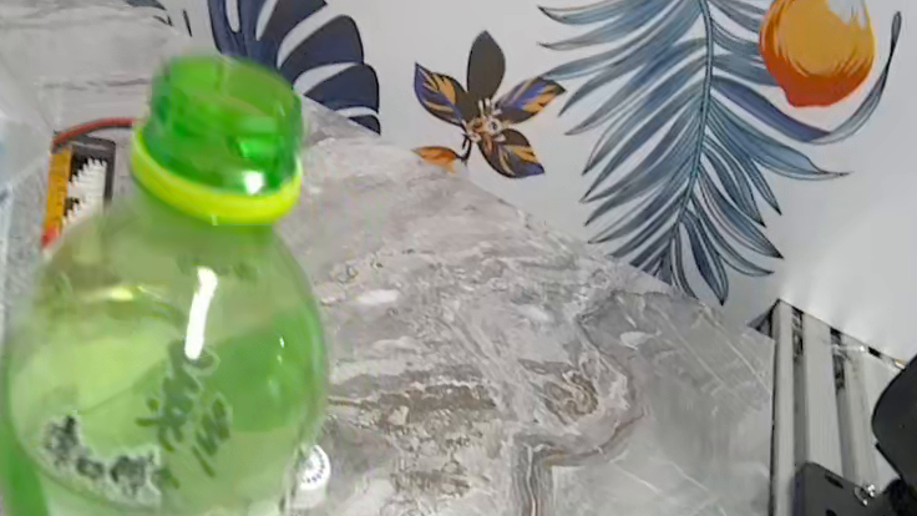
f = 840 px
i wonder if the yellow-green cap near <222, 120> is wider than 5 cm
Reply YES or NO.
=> NO
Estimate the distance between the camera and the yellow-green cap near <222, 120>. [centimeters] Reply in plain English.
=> I'd say 15.3 cm.
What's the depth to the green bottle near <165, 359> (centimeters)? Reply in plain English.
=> About 15.8 cm from the camera.
